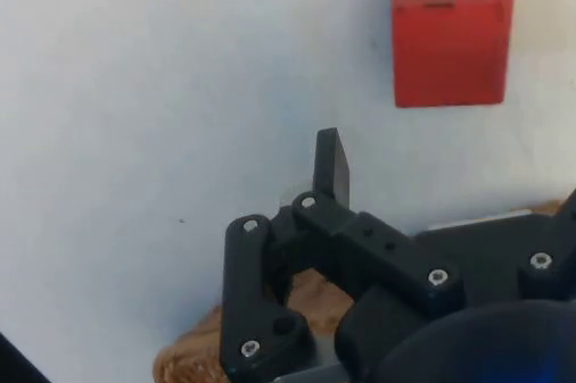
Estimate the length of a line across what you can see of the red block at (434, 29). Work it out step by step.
Physical size ≈ 4.7 cm
Edge pixels: (392, 31), (510, 28)
Size in pixels = √((510 - 392)² + (31 - 28)²) = 118 px
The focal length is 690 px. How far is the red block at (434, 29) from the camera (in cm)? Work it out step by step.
Distance = focal length × physical size / size in pixels = 690 × 4.7 / 118 = 27.5 cm
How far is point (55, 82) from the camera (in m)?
0.363
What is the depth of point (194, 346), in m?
0.397
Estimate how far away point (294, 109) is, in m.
0.369
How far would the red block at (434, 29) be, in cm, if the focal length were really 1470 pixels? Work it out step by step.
Distance = focal length × physical size / size in pixels = 1470 × 4.7 / 118 = 58.6 cm
